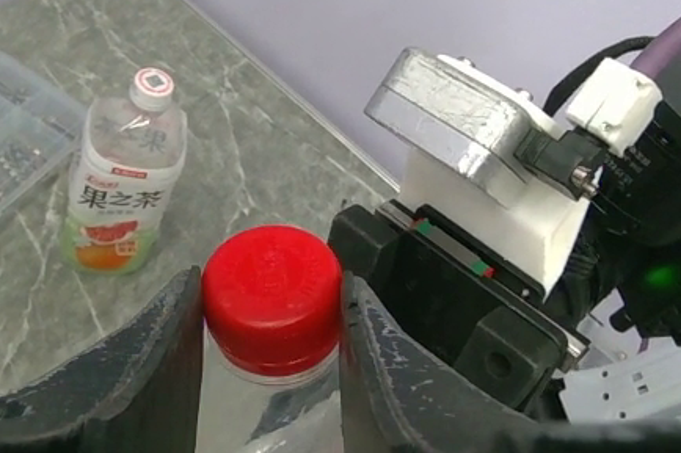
Prompt: Would a leftward swipe starting at the red cap at [272, 268], as seen by the camera, head toward the white cap at [152, 83]?
Response: yes

Prompt: Which of the red cap at [272, 268] or the white cap at [152, 83] could a straight wire from the camera reach using the shorter length?
Response: the red cap

Prompt: Answer false or true: in the wrist camera view, the gripper is to the right of the white cap at [152, 83].
Response: true

Prompt: With only the camera's flash as light, would the white cap at [152, 83] receive more flash light than the red cap at [272, 268]?
Response: no

